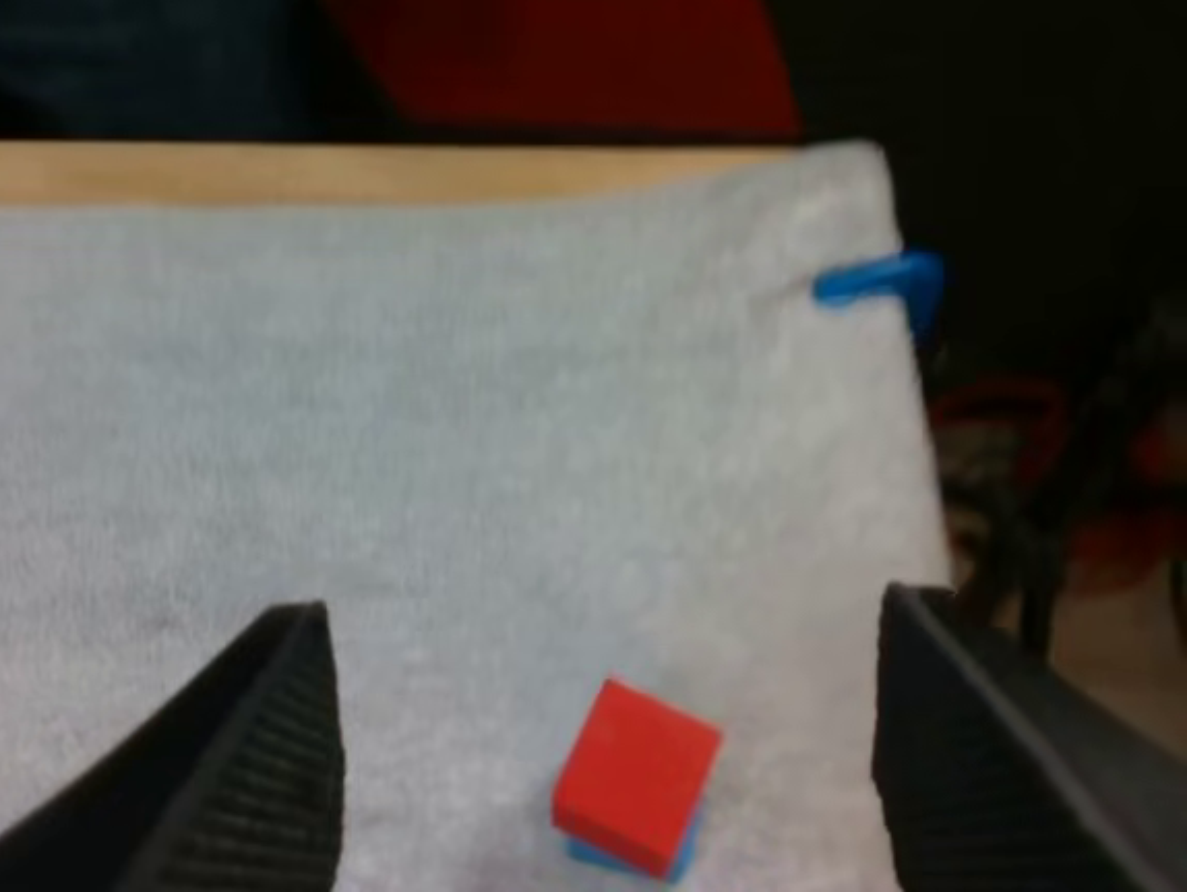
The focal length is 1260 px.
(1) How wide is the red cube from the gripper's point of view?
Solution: Around 3.9 centimeters.
